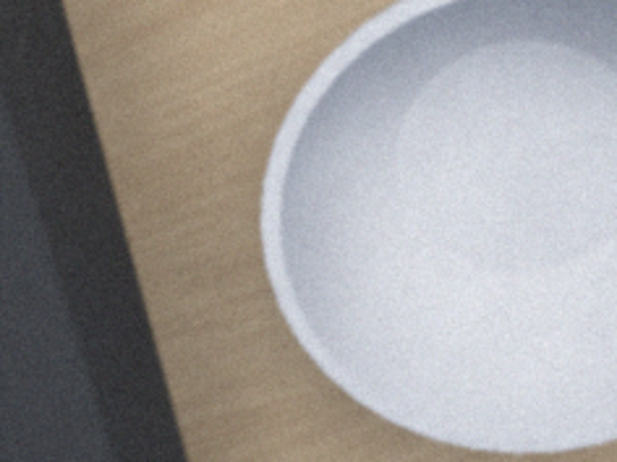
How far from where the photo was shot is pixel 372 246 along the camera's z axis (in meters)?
0.247

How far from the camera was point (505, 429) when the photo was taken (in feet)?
0.786

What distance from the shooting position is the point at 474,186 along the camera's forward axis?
9.71 inches

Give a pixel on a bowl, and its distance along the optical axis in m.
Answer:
(534, 207), 0.248 m

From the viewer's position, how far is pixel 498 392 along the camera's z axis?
0.246 meters

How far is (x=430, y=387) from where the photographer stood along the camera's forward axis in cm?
24.4

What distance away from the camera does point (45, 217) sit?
0.716 feet
